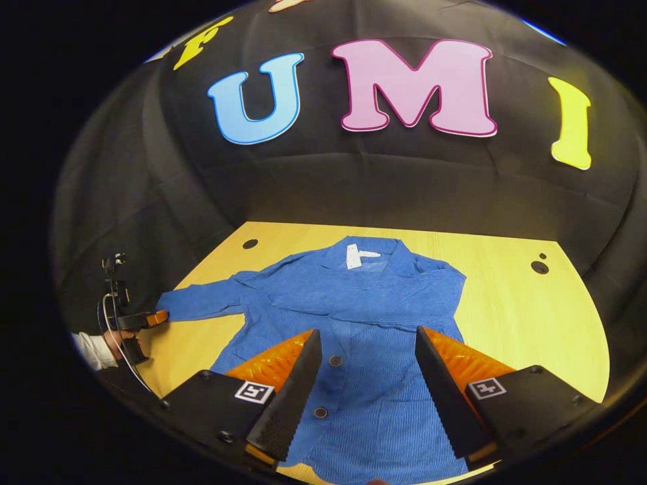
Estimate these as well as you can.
[INFO] camera-to-pixel (278,172) distance: 0.619 m
[INFO] direct distance pixel (538,165)–pixel (434,213): 0.330 m
[INFO] farther from lens, pixel (474,304) or pixel (434,213): Pixel (434,213)
[INFO] farther object (pixel (257,269) | pixel (538,165)): Pixel (257,269)
[INFO] pixel (402,184) compared to pixel (189,176), nearer: Pixel (402,184)
